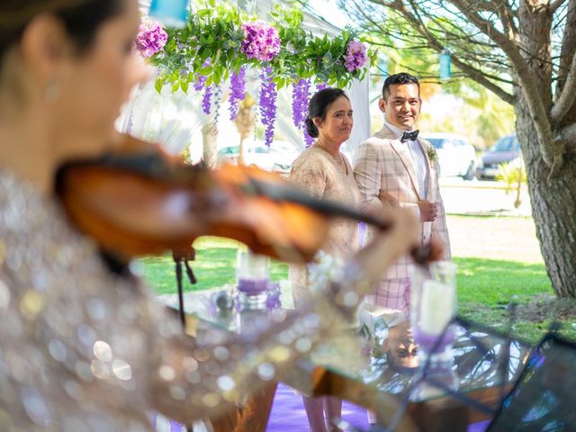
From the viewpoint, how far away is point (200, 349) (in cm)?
101

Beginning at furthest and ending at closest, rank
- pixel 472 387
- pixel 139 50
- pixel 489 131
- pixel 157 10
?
pixel 489 131 > pixel 139 50 > pixel 157 10 > pixel 472 387

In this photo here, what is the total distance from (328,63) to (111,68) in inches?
167

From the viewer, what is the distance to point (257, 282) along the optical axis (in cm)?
287

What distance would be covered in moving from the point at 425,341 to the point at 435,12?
432 centimetres

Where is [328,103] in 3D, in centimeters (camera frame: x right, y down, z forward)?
(20, -55, 391)

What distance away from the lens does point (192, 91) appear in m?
5.38

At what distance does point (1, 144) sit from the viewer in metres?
0.83

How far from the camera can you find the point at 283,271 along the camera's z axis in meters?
2.56

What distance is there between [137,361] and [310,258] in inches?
9.4

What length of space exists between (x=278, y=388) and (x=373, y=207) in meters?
1.31

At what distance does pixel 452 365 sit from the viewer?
2092 millimetres

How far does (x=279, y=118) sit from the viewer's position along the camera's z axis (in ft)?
20.3

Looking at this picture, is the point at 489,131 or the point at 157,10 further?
the point at 489,131

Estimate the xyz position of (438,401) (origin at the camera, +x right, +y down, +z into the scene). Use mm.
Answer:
(371, 457, 1947)

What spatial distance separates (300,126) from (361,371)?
3.69 m

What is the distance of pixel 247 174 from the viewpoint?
3.54 feet

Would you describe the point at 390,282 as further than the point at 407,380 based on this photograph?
Yes

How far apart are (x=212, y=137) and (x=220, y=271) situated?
6069mm

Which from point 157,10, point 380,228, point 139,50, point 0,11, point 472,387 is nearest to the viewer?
point 0,11

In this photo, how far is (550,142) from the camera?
20.1 ft

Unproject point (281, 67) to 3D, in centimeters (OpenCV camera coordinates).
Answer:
(-4, -94, 502)
